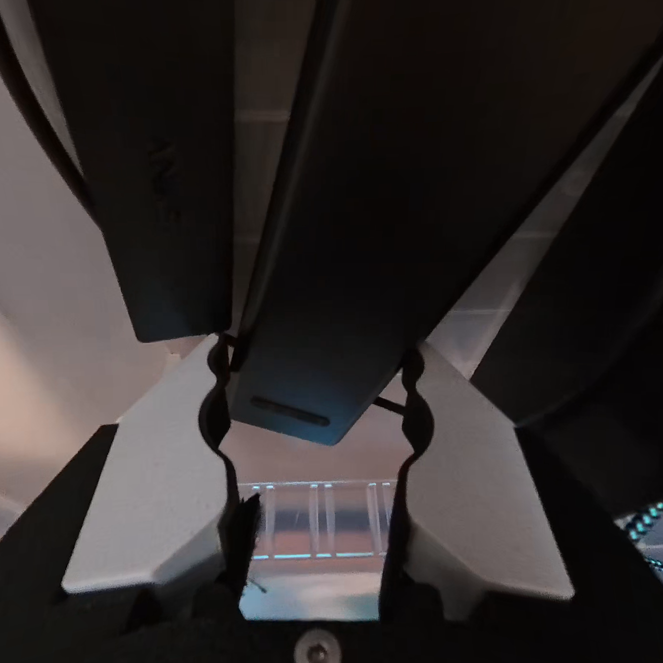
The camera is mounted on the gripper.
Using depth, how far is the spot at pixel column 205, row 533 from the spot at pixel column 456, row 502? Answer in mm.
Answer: 45 mm
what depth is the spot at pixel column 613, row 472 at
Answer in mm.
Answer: 98 mm
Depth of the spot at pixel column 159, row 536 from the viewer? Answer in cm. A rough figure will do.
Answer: 6 cm
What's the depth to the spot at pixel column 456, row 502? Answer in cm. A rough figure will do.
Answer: 7 cm
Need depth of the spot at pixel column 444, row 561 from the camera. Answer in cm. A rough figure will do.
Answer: 6 cm
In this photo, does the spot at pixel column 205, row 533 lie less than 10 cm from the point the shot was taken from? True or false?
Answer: True
